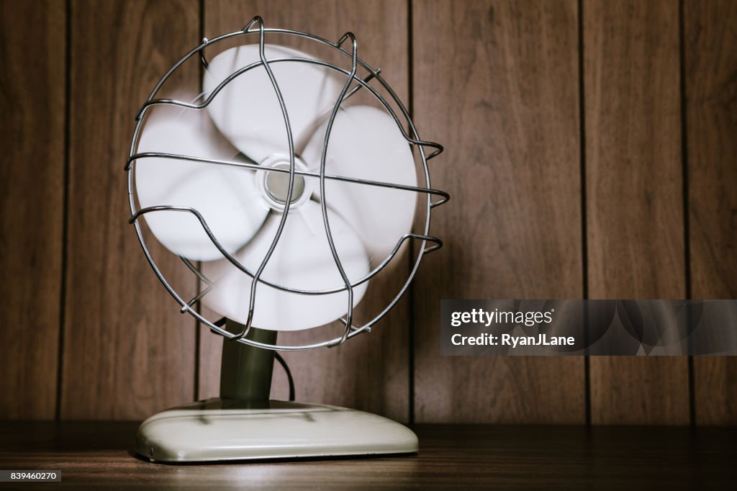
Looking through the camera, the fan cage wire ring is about sixty-seven centimetres away.
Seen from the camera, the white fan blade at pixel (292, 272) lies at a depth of seventy centimetres.
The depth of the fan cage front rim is seventy-four centimetres.
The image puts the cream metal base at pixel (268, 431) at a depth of sixty-nine centimetres.
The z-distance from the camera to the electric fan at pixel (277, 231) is sixty-eight centimetres.
